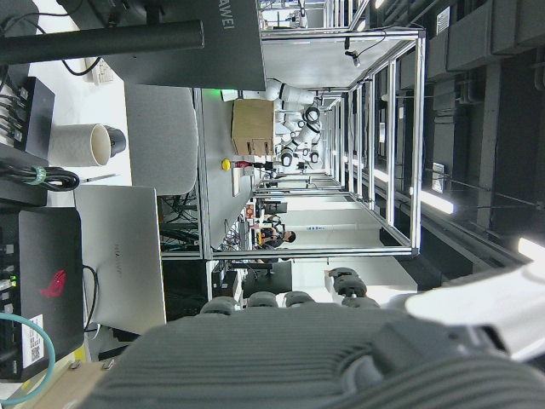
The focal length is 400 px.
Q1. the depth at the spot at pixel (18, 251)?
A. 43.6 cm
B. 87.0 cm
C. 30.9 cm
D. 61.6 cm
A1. D. 61.6 cm

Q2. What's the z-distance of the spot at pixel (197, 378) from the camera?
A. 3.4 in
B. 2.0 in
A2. A. 3.4 in

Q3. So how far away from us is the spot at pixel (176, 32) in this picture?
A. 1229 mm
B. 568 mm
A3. B. 568 mm

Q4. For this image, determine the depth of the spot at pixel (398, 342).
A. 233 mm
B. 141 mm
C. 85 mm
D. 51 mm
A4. C. 85 mm

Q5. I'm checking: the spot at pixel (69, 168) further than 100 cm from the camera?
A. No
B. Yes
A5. A. No

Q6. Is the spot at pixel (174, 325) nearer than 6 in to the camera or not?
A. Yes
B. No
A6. A. Yes

